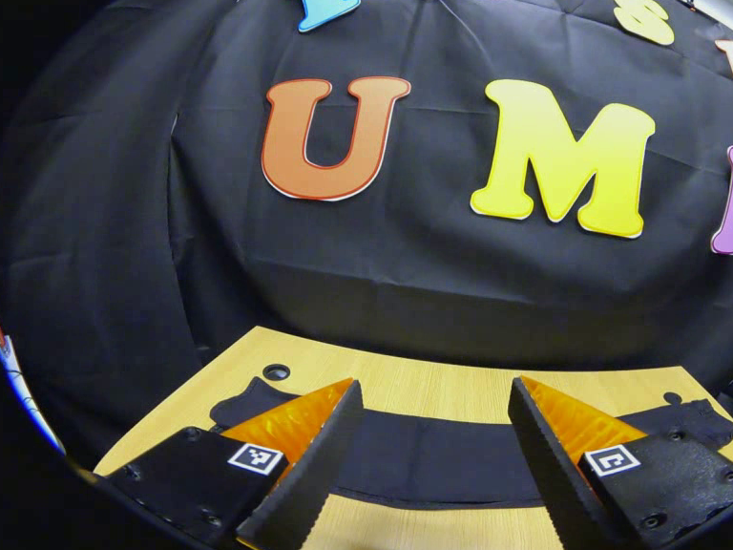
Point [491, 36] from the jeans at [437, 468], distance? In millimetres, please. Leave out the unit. 822
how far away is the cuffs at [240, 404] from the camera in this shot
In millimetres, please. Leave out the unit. 428
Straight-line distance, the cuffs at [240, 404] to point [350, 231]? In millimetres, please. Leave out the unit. 401
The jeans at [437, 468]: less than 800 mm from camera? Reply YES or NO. YES
